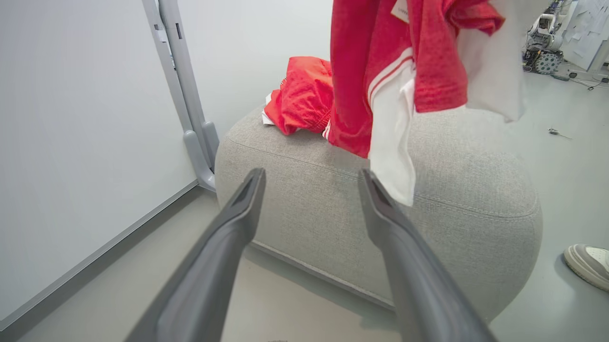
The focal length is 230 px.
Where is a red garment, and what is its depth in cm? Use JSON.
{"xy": [299, 107], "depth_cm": 36.1}
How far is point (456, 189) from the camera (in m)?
0.30
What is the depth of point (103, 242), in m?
0.52
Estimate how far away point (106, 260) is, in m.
0.57
